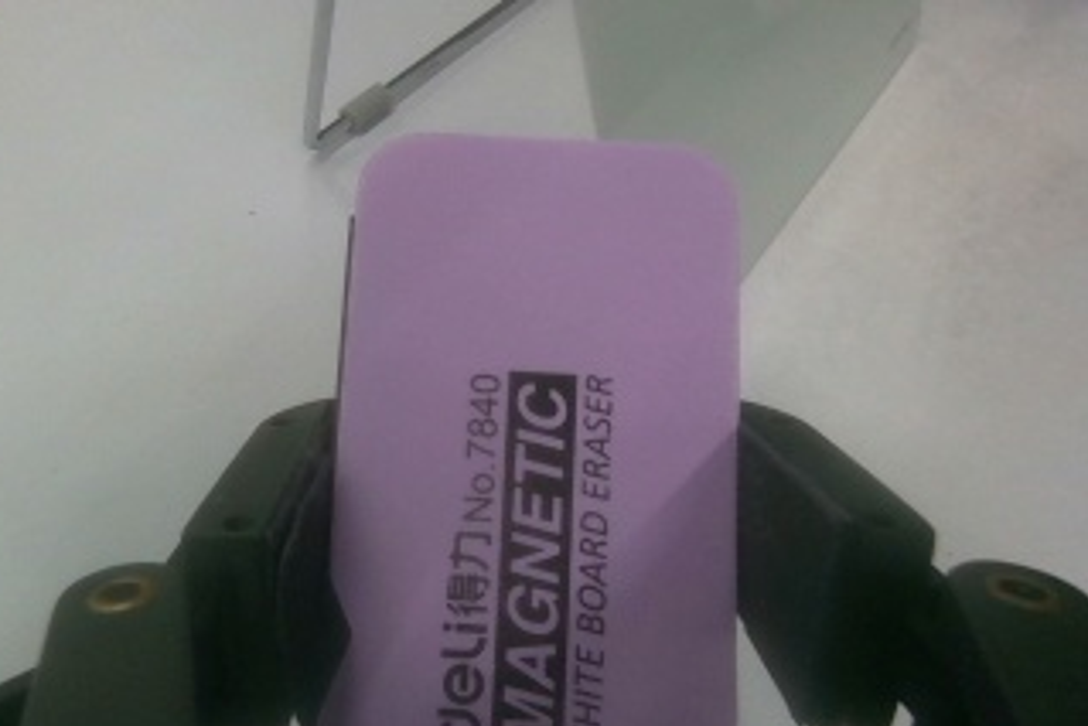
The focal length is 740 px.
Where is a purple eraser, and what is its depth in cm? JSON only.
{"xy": [530, 700], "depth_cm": 7.7}
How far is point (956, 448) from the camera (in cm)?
19.6
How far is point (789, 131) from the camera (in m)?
0.22
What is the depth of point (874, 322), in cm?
21.9
